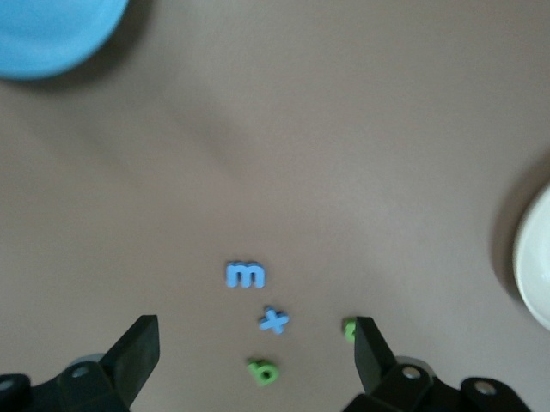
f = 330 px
[request] Along the hand's own axes, what displacement gets it to the blue plate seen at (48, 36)? (in centimetres) Round it. Just the number. Count right and up and forward as positive.
[reply] -17, 19, 12
